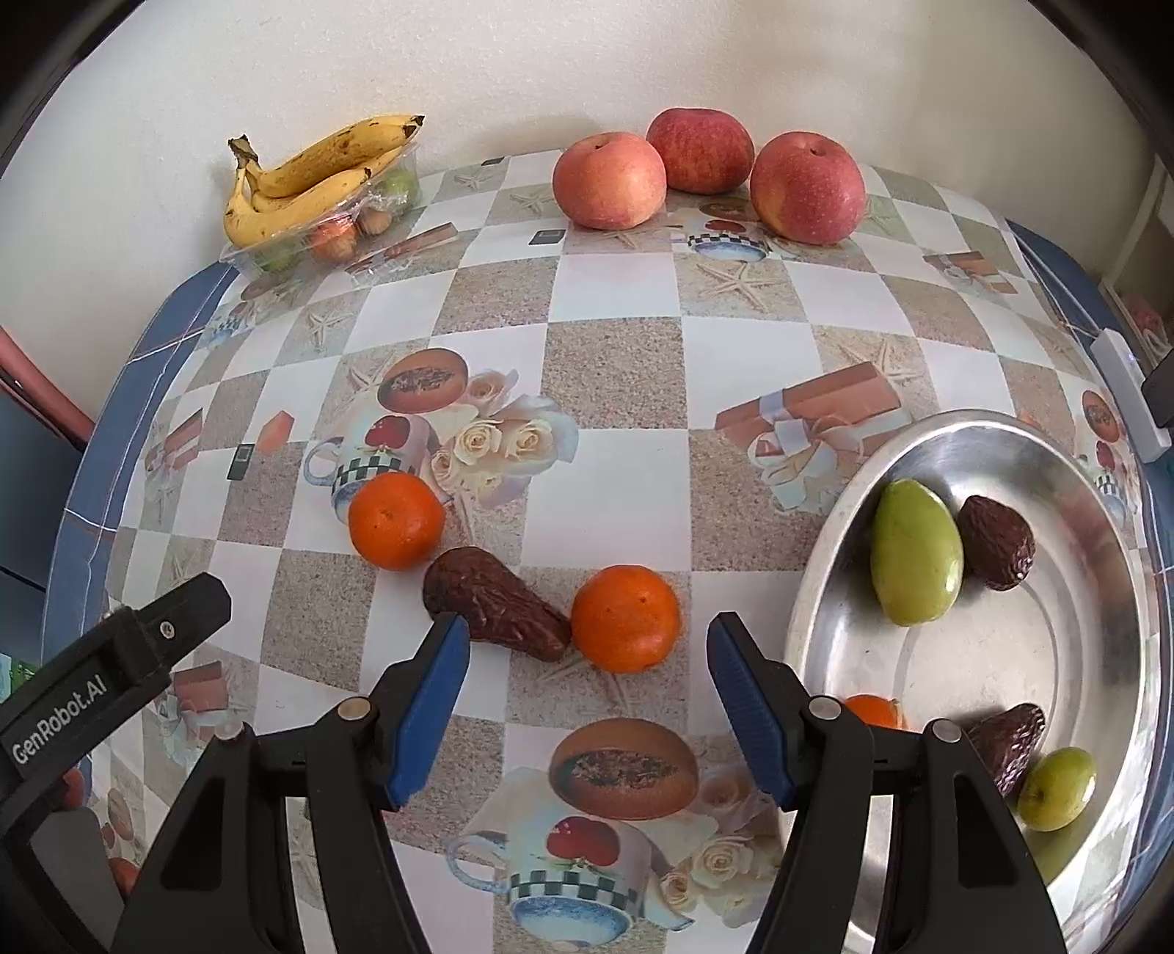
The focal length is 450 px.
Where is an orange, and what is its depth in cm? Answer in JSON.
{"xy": [625, 614], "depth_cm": 13.3}
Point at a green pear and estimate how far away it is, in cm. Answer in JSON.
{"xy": [915, 561], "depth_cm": 12.0}
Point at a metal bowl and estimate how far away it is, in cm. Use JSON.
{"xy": [943, 671], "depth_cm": 13.0}
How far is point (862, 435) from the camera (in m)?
0.170
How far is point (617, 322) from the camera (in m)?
0.208
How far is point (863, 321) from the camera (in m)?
0.189
